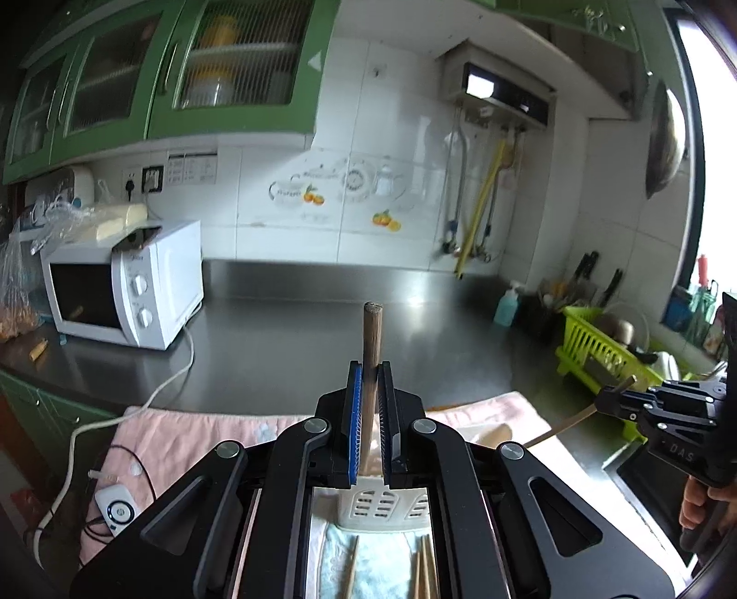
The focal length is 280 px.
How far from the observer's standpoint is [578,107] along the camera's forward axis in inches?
25.86

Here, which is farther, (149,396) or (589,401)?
(589,401)

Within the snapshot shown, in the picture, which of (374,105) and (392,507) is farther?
(374,105)

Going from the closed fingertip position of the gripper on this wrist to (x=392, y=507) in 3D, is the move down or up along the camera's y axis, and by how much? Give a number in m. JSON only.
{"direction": "down", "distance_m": 0.183}

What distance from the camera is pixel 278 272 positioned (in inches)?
33.90

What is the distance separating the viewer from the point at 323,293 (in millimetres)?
924

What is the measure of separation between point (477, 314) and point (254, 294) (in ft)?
2.585

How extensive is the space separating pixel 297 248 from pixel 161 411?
629mm

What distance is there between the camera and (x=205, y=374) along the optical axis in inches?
19.30

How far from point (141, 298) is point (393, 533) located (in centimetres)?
61.5

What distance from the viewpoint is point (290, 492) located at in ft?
0.172

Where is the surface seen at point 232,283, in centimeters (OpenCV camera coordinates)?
(-44.6, -4.8, 83.4)

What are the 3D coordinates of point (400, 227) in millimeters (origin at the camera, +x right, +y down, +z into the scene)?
(97, -232, 920)

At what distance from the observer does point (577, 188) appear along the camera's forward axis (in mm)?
830

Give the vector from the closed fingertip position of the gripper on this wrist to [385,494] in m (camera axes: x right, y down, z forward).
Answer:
(0.014, 0.152, 0.093)

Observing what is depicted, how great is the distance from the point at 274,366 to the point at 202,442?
0.811 ft

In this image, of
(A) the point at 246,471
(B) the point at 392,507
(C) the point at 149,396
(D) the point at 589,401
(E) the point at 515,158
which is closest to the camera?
(A) the point at 246,471

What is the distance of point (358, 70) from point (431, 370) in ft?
2.923

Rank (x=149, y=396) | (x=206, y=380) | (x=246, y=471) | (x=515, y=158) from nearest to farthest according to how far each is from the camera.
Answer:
(x=246, y=471), (x=149, y=396), (x=206, y=380), (x=515, y=158)

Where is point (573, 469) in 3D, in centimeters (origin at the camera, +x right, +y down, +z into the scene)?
(36.6, 31.1, 34.5)

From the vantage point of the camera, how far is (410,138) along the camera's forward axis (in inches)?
31.53

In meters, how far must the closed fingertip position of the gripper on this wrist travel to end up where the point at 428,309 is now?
0.880

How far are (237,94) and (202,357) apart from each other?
2.024 feet

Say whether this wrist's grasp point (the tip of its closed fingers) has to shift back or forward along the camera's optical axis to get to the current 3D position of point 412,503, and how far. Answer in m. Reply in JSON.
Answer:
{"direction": "forward", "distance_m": 0.104}

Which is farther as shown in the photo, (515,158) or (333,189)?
(515,158)

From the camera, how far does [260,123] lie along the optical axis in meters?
0.431

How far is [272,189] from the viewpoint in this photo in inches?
30.46
